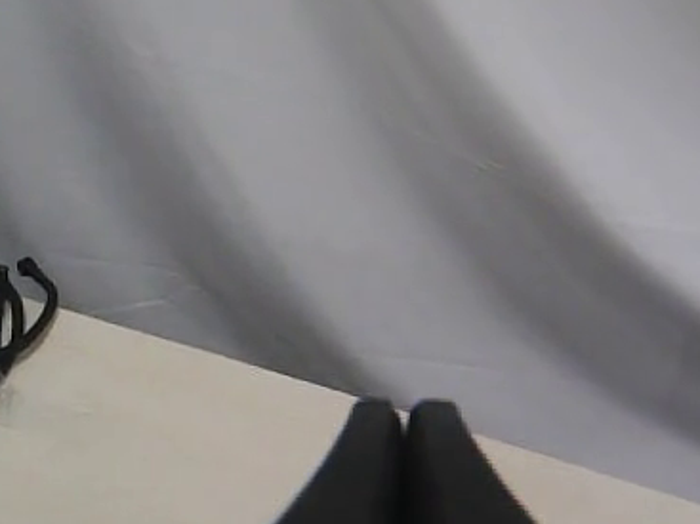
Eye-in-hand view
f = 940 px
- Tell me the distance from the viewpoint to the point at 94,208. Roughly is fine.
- 40 in.
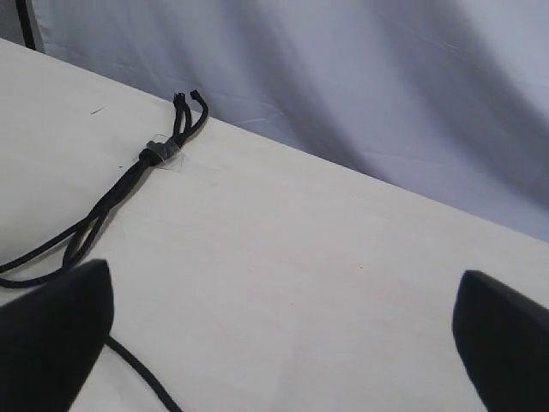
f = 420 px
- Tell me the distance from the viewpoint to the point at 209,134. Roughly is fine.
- 23 in.
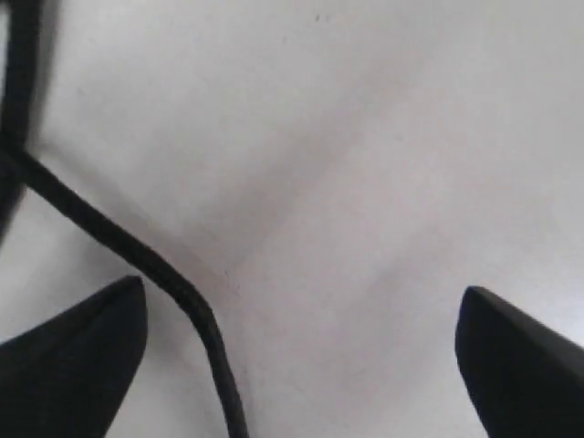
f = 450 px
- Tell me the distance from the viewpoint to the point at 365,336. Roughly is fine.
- 7 in.
